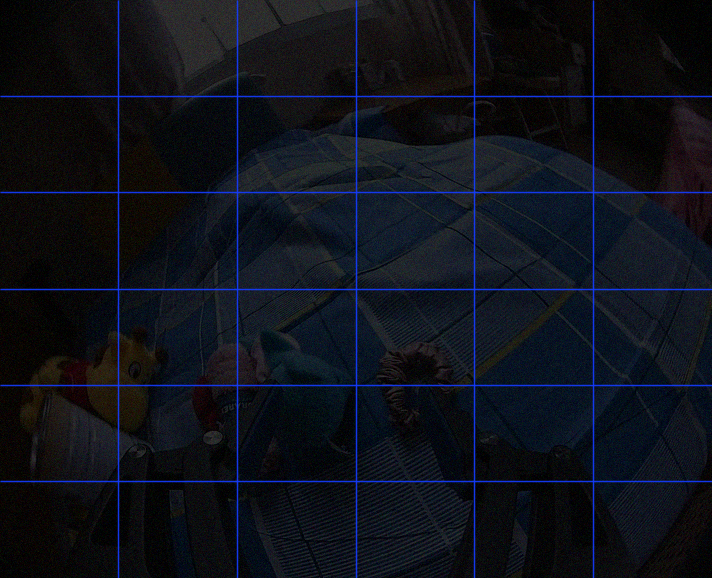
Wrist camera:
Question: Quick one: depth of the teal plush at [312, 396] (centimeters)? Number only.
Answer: 16.2

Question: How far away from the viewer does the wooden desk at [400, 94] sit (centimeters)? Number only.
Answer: 69.7

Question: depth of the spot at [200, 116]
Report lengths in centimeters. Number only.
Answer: 58.0

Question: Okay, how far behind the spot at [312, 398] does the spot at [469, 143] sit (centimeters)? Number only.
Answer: 21.5

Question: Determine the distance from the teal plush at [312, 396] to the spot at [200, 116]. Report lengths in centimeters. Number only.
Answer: 87.9

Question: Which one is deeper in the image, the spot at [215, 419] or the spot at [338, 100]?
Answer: spot at [338, 100]

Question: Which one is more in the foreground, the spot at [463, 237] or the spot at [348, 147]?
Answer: spot at [463, 237]

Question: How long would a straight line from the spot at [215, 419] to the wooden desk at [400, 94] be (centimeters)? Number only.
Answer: 100.6

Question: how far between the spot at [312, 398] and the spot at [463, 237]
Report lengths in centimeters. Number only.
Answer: 21.9

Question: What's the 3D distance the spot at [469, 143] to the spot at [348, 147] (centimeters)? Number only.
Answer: 26.4

